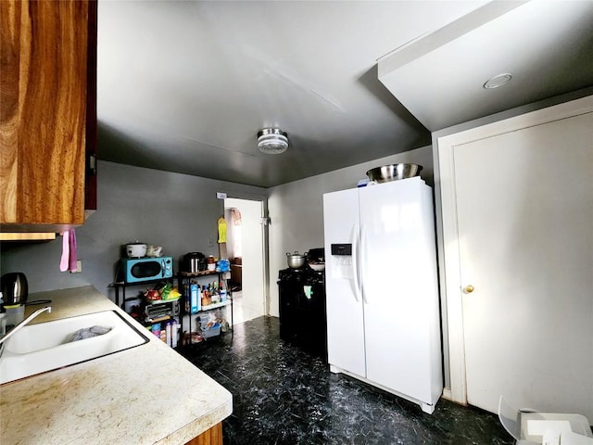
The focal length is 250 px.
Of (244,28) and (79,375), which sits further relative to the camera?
(244,28)

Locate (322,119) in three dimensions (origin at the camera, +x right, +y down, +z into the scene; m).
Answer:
(0.21, -0.80, 1.94)

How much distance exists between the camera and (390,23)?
1.09 meters

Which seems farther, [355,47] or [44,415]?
[355,47]

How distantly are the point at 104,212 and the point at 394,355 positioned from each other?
3.27m

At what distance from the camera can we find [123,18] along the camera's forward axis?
1038mm

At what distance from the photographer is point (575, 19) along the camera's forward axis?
39.5 inches

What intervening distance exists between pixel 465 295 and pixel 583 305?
1.96 feet

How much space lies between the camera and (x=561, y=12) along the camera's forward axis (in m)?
0.97

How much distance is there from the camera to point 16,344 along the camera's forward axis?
4.18 feet

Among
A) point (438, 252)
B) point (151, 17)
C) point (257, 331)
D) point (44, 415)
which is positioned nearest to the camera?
point (44, 415)

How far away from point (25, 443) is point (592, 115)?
279cm

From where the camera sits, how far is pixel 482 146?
183 cm

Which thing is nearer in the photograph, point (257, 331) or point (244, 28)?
point (244, 28)

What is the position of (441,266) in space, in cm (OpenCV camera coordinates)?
(118, 36, 203)

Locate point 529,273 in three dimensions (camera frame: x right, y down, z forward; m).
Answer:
(1.56, 0.34, 1.67)

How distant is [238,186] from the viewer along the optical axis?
13.2 ft

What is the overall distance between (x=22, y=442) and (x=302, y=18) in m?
1.61

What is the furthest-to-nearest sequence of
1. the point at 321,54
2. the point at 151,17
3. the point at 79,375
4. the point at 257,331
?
1. the point at 257,331
2. the point at 321,54
3. the point at 151,17
4. the point at 79,375

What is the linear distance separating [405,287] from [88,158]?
204 centimetres

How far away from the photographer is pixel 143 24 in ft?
3.53

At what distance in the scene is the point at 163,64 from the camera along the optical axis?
131 cm

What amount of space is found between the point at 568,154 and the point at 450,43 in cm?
115
